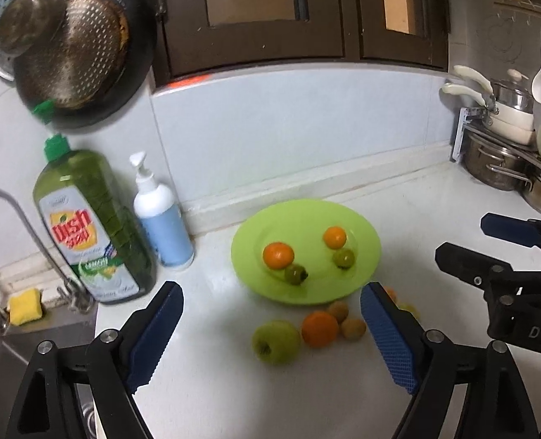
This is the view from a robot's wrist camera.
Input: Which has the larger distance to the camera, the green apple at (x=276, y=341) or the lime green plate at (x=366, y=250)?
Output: The lime green plate is the farther one.
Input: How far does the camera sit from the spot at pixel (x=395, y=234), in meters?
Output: Somewhere near 0.390 m.
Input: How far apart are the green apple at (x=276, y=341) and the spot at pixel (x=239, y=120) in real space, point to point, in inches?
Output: The distance is about 12.3 in.
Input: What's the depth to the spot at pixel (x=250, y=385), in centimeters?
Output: Close to 22.7 cm.
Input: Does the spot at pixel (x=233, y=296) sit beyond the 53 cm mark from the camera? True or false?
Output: False
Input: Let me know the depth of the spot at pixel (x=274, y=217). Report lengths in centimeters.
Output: That's 43.5 cm.
